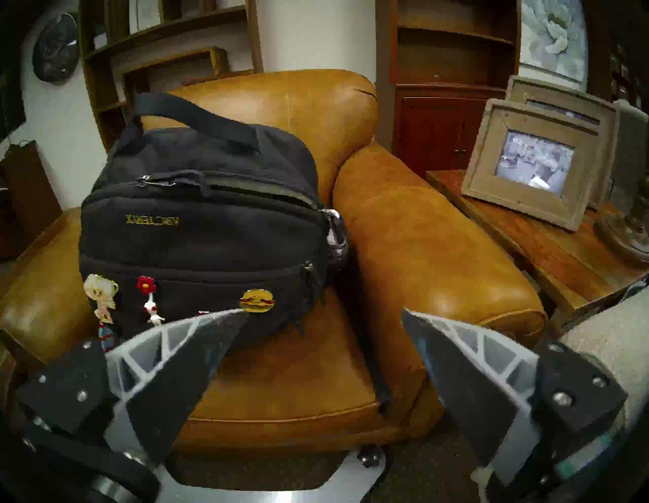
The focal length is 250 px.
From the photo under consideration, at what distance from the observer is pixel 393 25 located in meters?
1.153

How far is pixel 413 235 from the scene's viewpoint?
0.415 meters

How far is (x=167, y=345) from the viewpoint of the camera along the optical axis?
67mm

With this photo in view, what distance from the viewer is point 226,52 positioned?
138.4 centimetres

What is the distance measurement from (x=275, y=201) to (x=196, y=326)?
13.4 centimetres

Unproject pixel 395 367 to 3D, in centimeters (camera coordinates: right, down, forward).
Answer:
(10.8, 17.8, 34.5)

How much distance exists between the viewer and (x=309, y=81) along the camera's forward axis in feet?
2.385

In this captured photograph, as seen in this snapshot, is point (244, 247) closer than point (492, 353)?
No

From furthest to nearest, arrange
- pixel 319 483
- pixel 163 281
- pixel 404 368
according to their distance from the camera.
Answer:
pixel 319 483, pixel 404 368, pixel 163 281

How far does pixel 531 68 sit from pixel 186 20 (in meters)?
2.434

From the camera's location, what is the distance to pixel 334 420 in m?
0.365

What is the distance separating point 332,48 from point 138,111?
1.748 m

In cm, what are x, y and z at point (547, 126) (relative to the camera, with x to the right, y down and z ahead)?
(52.7, -27.7, 46.4)

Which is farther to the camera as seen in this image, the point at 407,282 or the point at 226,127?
the point at 407,282

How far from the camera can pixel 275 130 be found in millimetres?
226

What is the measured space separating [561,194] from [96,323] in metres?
1.039

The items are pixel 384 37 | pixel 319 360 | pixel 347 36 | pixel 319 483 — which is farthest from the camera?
pixel 347 36

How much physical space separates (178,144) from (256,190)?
3.29 inches

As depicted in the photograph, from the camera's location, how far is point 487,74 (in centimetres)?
153.2

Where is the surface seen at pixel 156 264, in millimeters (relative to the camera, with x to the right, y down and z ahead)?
(-136, 16, 193)

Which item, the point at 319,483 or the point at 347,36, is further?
the point at 347,36

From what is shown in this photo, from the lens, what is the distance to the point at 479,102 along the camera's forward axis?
51.38 inches

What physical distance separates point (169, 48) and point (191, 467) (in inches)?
85.05
